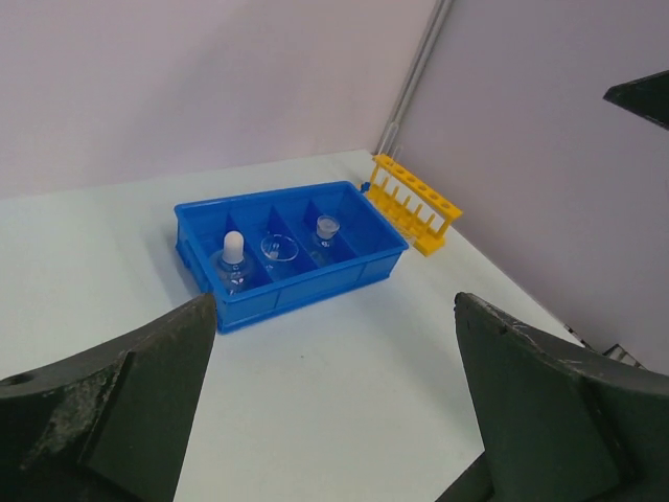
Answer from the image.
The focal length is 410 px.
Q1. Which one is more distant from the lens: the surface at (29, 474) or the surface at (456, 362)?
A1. The surface at (456, 362) lies farther out.

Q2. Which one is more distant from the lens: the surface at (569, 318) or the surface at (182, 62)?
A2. The surface at (569, 318) lies farther out.

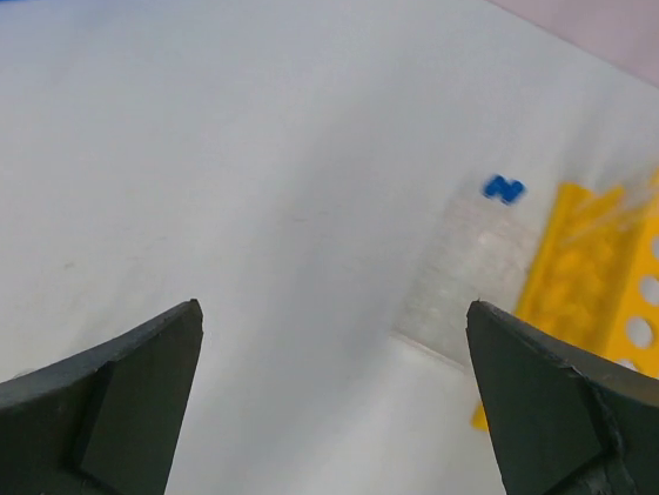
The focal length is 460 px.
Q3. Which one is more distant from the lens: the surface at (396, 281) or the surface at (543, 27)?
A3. The surface at (543, 27) lies farther out.

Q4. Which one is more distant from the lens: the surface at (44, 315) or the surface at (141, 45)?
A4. The surface at (141, 45) lies farther out.

